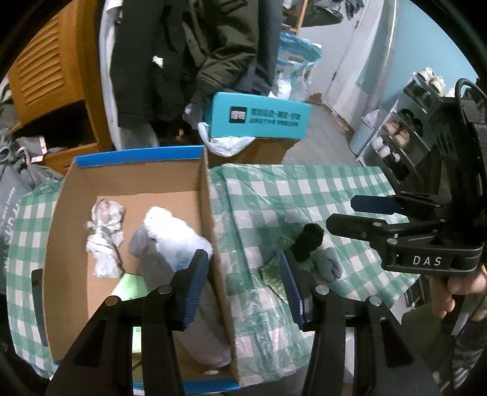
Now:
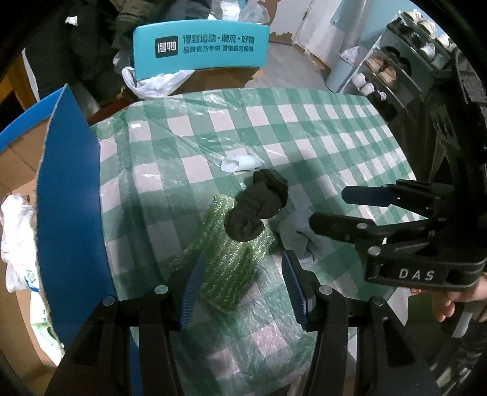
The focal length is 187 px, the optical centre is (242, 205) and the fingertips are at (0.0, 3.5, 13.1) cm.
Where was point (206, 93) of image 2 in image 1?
[274, 166]
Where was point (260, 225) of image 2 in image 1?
[307, 254]
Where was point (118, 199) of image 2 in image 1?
[222, 229]
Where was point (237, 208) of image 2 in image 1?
[295, 244]
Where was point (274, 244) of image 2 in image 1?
[312, 268]
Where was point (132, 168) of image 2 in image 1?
[232, 211]
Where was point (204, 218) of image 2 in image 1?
[276, 249]
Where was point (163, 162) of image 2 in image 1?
[252, 211]
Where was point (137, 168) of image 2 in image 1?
[236, 212]
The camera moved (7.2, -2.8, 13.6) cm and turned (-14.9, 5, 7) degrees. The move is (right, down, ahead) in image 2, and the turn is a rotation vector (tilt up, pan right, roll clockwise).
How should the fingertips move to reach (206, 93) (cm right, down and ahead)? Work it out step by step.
Same point in image 1: (274, 166)
Lens distortion: too large to triangulate
Depth ≈ 23.5 cm
Right of the camera ≈ -5.2 cm
Down from the camera ≈ -16.4 cm
From the fingertips = (right, down, depth) - fingertips = (-5.2, -16.4, 23.5) - (0.0, 3.5, 13.1) = (-5.2, -19.9, 10.4) cm
Between the fingers? no
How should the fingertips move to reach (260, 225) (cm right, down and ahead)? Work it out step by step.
Same point in image 1: (307, 254)
Lens distortion: too large to triangulate
Depth ≈ 17.8 cm
Right of the camera = (x - centre x) * depth / focal length = (260 - 242) * 17.8 / 187 = 1.7 cm
Down from the camera = (y - centre y) * depth / focal length = (225 - 205) * 17.8 / 187 = 1.9 cm
From the fingertips = (right, down, depth) - fingertips = (1.7, 1.9, 17.8) - (0.0, 3.5, 13.1) = (1.7, -1.6, 4.7) cm
Between the fingers? no
